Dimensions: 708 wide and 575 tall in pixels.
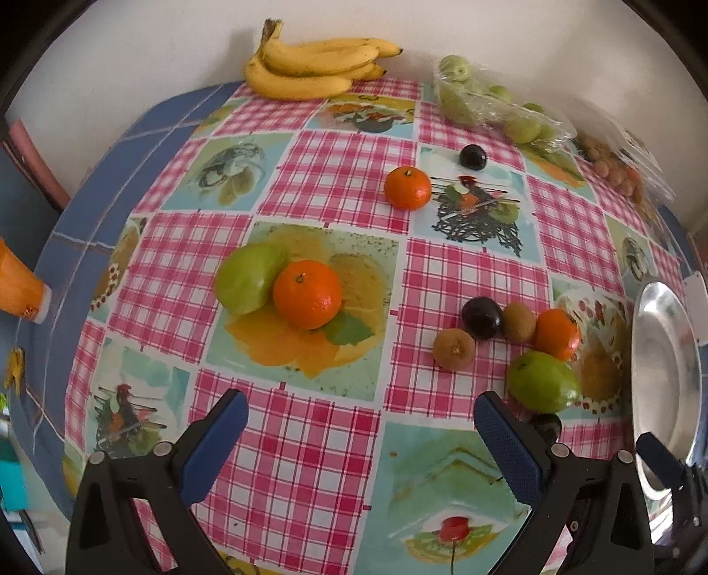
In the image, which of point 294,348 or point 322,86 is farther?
point 322,86

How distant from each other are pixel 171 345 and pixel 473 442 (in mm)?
218

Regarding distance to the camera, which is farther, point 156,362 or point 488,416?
point 156,362

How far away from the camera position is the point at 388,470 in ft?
0.46

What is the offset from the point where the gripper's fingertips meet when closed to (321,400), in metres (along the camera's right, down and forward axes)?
(-0.022, 0.019, 0.025)

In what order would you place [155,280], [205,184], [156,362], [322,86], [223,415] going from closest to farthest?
[223,415]
[156,362]
[155,280]
[205,184]
[322,86]

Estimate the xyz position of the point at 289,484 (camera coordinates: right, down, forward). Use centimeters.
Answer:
(-4.2, 10.4, 13.5)

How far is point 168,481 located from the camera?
1.88 inches

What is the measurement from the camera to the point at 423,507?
13.0 centimetres

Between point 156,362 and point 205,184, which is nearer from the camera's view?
point 156,362

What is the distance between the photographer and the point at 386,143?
0.24 meters

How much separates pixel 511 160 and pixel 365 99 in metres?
0.20

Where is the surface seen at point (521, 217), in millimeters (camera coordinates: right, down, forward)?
(151, -87, 208)

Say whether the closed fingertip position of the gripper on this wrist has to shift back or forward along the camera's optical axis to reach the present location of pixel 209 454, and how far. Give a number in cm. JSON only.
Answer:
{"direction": "back", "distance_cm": 6.2}

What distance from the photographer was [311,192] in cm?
21.3

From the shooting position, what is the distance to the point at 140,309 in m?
0.17

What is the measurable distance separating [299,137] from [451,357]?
25.6cm

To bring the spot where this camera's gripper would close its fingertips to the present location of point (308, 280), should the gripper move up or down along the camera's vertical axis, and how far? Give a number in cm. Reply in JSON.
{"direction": "up", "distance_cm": 5.1}

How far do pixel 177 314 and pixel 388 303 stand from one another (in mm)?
157

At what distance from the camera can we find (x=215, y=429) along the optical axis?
76 millimetres

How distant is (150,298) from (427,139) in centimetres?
30.7

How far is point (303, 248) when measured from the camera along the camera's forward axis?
0.19 meters

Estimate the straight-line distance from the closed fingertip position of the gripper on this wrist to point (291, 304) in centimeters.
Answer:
5.5

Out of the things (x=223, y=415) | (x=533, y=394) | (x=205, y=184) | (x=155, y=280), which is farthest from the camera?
(x=205, y=184)

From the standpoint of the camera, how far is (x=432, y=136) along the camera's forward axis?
0.24 metres

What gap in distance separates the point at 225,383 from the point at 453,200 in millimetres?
227

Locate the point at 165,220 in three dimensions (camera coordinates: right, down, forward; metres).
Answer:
(-0.187, -0.087, 0.204)
